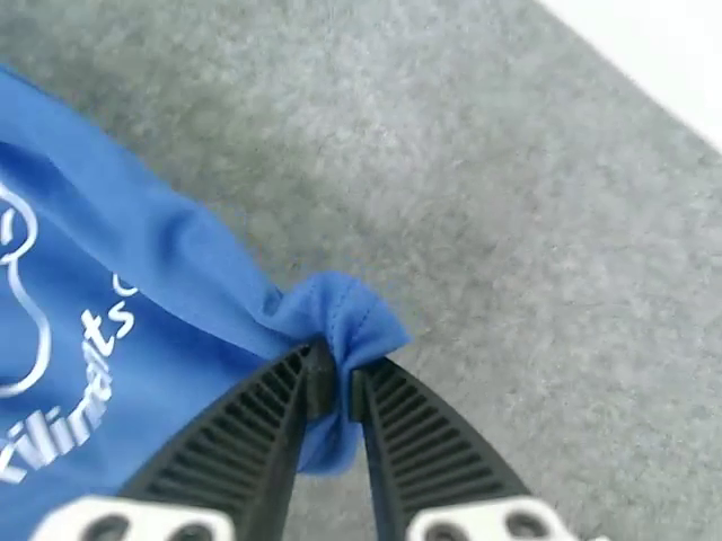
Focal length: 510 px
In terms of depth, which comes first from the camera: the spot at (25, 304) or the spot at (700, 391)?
The spot at (25, 304)
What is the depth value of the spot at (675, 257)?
337 millimeters
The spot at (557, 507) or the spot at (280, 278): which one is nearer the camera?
The spot at (280, 278)
